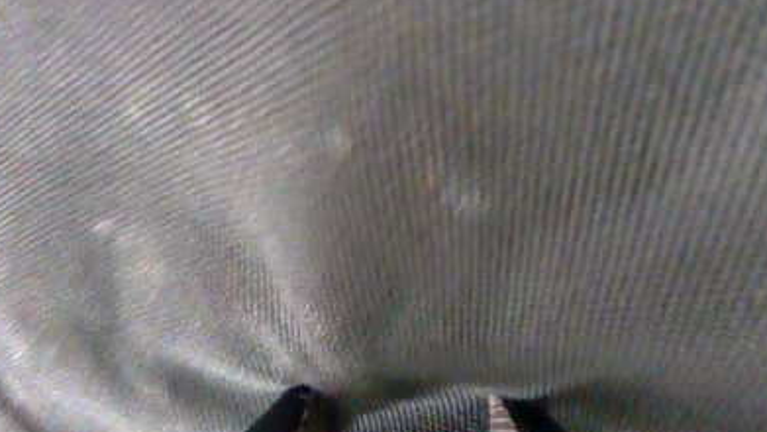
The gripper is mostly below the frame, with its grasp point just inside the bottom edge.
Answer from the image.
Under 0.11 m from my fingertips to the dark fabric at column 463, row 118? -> Yes
